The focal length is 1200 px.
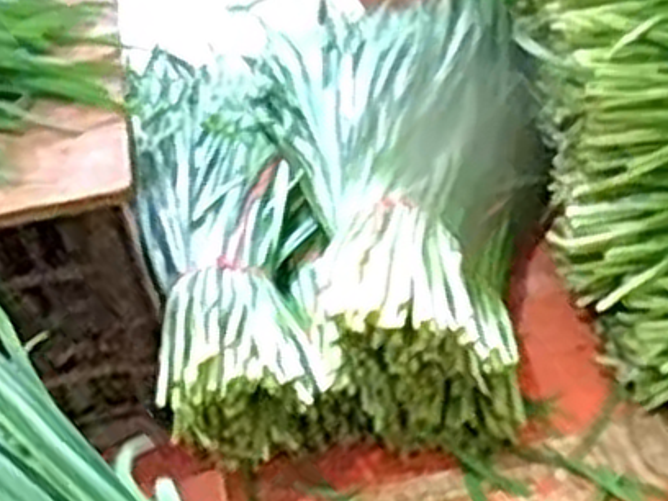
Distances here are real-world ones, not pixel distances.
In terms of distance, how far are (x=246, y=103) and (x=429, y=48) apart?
0.557 ft

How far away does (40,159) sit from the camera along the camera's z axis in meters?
0.740

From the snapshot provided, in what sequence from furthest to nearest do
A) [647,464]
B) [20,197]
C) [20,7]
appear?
1. [647,464]
2. [20,7]
3. [20,197]

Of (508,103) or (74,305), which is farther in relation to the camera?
(508,103)

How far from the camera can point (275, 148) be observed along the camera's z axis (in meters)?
1.024

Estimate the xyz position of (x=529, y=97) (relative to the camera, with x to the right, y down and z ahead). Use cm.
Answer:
(16.5, -12.9, 102.1)

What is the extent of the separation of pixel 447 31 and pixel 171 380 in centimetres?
40.7

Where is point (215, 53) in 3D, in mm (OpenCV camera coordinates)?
(-121, -201, 1252)

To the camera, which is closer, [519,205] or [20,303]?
[20,303]

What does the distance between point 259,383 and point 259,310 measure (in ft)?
0.206

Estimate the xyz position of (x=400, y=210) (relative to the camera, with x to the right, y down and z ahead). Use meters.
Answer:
(0.049, -0.029, 0.885)

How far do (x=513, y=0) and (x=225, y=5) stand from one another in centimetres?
41.4

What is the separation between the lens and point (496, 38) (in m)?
1.023

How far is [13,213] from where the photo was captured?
2.353 ft

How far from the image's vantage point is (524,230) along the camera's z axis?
976 millimetres

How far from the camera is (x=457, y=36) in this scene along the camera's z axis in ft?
3.330

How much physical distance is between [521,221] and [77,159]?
38.5 centimetres

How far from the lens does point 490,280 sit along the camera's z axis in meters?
0.908

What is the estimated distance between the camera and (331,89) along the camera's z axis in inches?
41.03

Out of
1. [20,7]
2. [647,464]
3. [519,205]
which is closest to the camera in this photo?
[20,7]

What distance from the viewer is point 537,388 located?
3.092 ft

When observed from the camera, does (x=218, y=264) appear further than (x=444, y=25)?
No

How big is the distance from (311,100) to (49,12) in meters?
0.293
